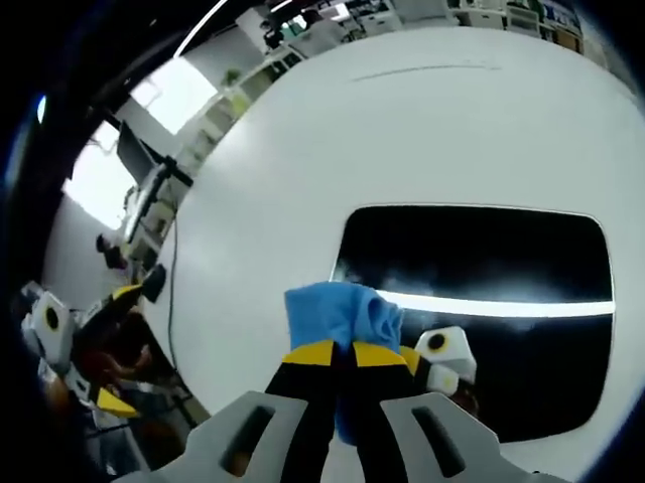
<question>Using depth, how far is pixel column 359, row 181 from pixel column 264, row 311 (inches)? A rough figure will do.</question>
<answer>It's about 6 in.</answer>
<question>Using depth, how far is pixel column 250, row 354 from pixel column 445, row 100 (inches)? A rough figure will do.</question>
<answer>It's about 14 in.</answer>
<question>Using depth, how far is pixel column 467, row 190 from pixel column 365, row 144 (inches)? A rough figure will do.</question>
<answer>It's about 5 in.</answer>
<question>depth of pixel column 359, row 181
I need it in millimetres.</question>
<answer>I'd say 197 mm.</answer>
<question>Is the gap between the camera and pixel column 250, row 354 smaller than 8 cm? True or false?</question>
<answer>false</answer>
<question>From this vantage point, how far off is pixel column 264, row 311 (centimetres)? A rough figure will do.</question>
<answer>Maybe 18 cm.</answer>
